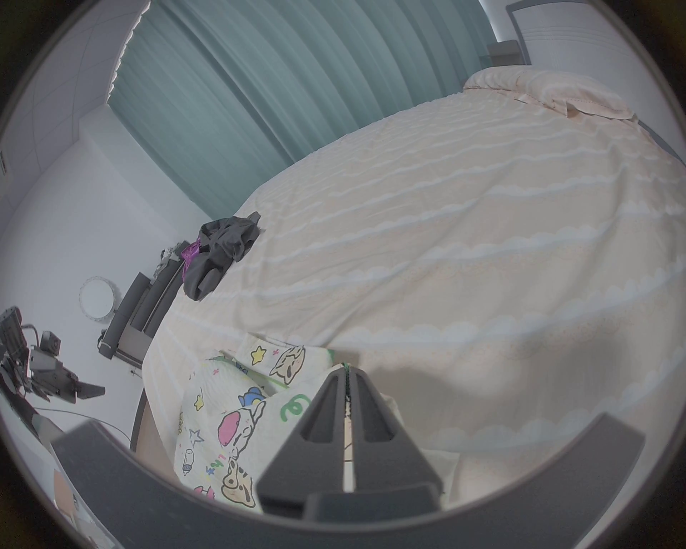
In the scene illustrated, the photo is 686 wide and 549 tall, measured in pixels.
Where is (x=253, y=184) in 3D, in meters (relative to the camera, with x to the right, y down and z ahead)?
(-0.902, -0.915, 1.659)

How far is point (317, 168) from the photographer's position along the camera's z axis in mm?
645

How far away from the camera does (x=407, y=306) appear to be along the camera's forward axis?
15.4 centimetres

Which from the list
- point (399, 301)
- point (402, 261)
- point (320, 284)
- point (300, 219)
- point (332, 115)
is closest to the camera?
point (399, 301)

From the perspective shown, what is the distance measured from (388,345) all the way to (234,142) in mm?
1978

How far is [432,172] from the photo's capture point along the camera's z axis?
254 mm

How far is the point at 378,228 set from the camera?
23.7 centimetres

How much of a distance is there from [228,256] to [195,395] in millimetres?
403

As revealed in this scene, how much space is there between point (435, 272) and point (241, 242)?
46.7 cm

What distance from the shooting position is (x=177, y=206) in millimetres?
1746

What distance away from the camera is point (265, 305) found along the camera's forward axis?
0.858ft

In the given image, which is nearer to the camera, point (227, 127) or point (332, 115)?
point (332, 115)

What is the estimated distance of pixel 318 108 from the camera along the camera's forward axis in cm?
102.8

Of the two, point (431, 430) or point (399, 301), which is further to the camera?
point (399, 301)

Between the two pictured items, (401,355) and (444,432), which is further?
(401,355)

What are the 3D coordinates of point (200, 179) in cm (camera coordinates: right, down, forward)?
(-162.8, -109.7, 165.7)

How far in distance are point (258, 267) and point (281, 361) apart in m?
0.24

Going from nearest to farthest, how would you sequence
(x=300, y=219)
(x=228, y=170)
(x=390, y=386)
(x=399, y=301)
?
(x=390, y=386) < (x=399, y=301) < (x=300, y=219) < (x=228, y=170)

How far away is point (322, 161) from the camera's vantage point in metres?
0.69

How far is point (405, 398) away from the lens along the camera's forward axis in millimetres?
111

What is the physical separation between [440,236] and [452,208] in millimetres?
47

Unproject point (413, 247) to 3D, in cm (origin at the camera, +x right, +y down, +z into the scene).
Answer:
(7.5, -2.9, 18.8)

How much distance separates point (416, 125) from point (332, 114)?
937 mm
